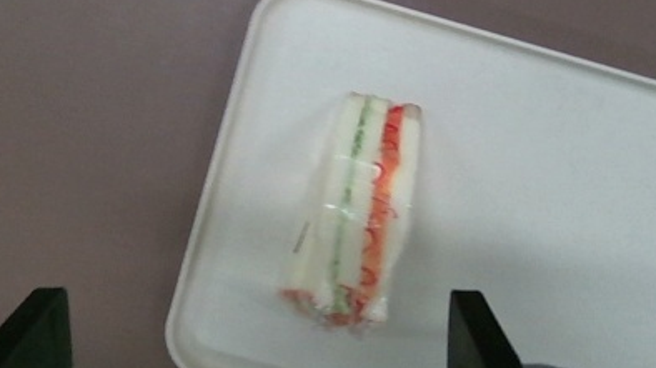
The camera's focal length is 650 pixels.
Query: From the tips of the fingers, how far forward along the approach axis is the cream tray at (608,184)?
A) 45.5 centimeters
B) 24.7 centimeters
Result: B)
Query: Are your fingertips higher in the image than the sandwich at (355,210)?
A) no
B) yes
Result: A)
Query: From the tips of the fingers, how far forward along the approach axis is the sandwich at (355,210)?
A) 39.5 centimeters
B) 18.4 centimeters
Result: B)
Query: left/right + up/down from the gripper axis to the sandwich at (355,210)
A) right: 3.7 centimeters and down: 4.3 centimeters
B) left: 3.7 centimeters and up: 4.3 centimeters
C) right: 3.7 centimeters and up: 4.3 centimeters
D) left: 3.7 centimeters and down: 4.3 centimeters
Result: A)
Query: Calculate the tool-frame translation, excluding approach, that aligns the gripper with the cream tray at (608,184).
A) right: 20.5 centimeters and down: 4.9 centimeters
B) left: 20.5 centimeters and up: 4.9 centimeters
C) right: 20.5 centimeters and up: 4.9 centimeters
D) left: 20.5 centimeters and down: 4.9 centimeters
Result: A)
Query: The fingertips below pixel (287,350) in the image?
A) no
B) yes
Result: A)
